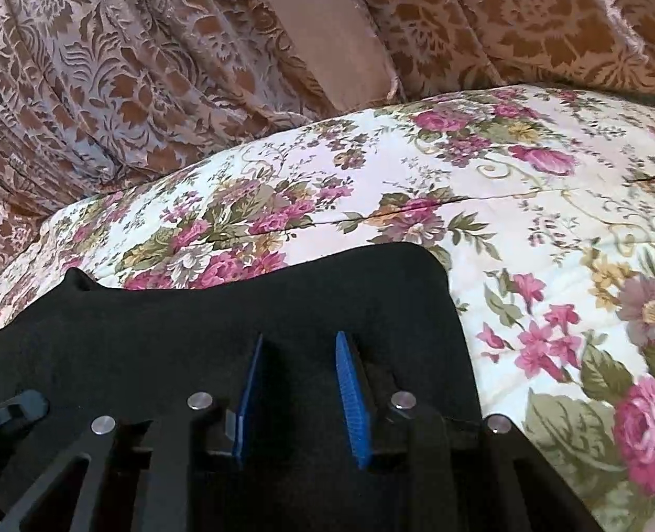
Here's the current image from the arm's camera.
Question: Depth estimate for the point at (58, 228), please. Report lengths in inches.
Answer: 20.3 inches

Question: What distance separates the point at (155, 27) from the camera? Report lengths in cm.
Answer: 33.8 centimetres

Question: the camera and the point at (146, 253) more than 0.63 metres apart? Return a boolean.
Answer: false

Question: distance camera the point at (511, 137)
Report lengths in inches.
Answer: 10.6 inches

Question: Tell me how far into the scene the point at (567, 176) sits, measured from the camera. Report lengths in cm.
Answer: 20.3 centimetres

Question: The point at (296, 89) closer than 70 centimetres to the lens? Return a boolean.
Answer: true

